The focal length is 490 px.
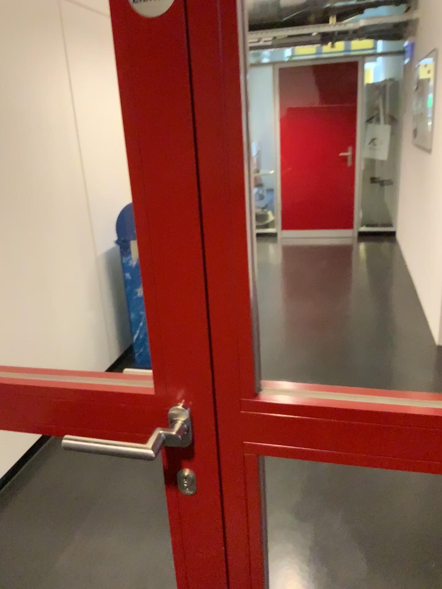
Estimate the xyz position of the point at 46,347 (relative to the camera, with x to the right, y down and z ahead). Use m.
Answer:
(-0.88, 0.27, 2.48)

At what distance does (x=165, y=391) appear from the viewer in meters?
0.72

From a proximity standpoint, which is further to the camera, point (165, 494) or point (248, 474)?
point (165, 494)

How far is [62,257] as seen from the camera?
2.60 metres

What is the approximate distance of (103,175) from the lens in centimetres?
300

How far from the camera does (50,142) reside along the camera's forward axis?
247cm

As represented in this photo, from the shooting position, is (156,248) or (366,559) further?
(366,559)

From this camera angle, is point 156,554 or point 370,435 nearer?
point 370,435

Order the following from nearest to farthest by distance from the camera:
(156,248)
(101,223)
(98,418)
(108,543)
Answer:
(156,248), (98,418), (108,543), (101,223)

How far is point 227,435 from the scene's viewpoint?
2.35 ft

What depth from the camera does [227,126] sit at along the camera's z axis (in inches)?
22.7

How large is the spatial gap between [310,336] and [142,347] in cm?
187

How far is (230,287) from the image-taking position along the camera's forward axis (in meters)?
0.64

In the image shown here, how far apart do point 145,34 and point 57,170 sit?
84.3 inches

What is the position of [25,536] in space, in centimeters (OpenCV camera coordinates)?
(-76, 95, 192)

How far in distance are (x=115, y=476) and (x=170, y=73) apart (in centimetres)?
202

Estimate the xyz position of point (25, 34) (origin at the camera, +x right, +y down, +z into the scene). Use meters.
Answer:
(-0.90, -1.18, 2.25)

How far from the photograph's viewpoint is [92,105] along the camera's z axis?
2.85 metres

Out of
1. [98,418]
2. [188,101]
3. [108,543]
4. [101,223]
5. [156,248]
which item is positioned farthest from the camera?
[101,223]

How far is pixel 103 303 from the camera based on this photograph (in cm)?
308

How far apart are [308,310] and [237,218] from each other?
100 cm

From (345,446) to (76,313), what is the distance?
229cm

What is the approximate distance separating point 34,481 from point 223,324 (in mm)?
1946
